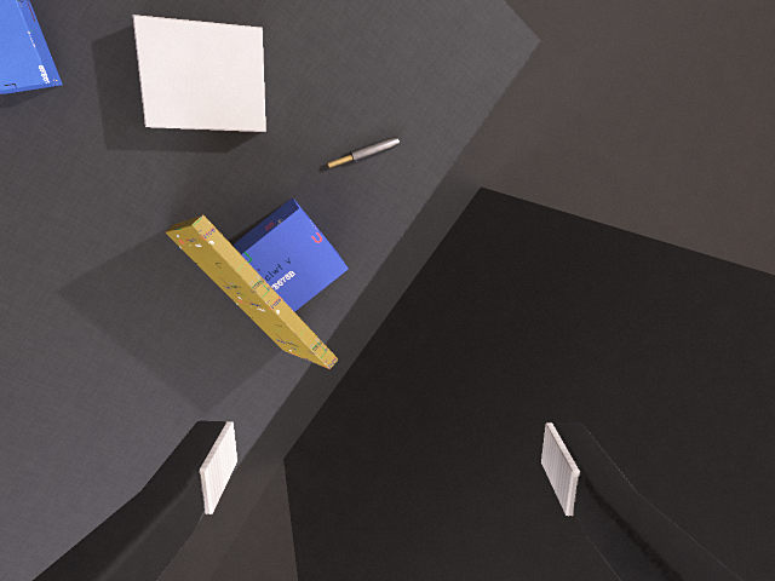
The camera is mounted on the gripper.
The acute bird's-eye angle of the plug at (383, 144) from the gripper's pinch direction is 18 degrees.
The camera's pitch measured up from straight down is 25 degrees.
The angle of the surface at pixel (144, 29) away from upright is 90 degrees.
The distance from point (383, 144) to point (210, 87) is 114 millimeters.
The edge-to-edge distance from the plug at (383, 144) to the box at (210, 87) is 45 millimeters.
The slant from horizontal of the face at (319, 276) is 0 degrees.
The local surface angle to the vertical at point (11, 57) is 90 degrees.
